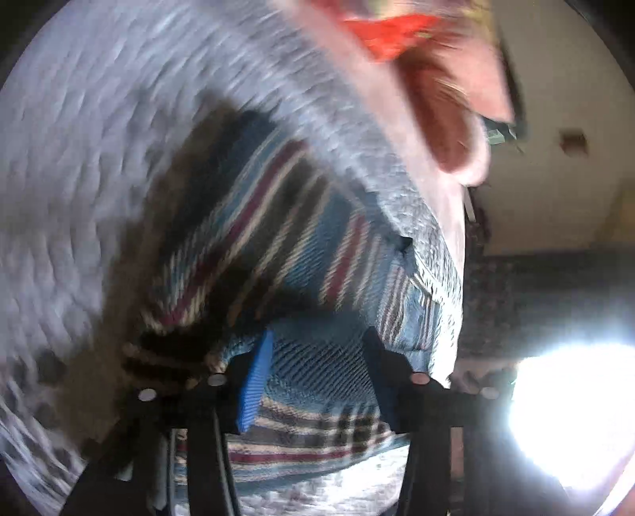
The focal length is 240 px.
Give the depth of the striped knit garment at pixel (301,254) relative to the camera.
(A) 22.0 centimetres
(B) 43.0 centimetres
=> (A) 22.0 centimetres
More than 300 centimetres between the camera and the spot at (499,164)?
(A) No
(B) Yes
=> (A) No
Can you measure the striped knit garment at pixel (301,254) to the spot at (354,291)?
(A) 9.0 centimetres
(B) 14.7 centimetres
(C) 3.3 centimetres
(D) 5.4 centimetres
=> (A) 9.0 centimetres
